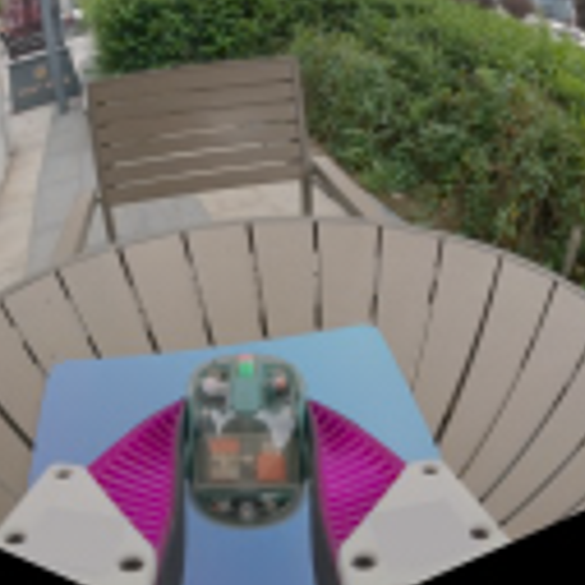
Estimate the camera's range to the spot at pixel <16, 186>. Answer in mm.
2153 mm.

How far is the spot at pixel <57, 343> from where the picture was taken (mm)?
Maybe 301 mm.

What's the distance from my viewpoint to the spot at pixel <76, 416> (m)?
0.248 m.

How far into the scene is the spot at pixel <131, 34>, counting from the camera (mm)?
Approximately 2413 mm.

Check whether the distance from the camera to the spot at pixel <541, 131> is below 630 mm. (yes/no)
no

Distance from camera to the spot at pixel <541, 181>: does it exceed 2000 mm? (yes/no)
no

